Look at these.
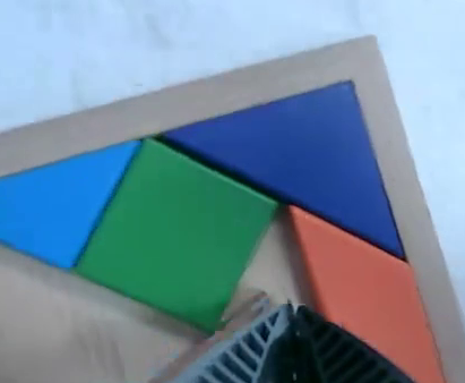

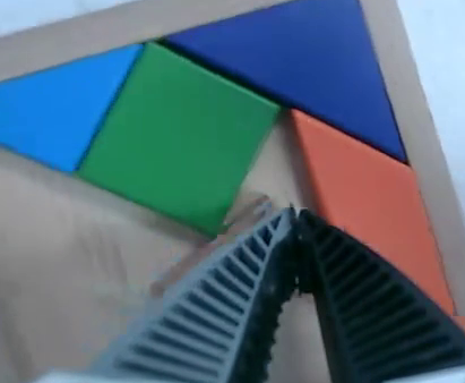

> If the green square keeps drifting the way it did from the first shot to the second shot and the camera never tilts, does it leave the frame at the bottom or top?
top
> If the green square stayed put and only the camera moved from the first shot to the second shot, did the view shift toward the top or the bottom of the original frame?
the bottom
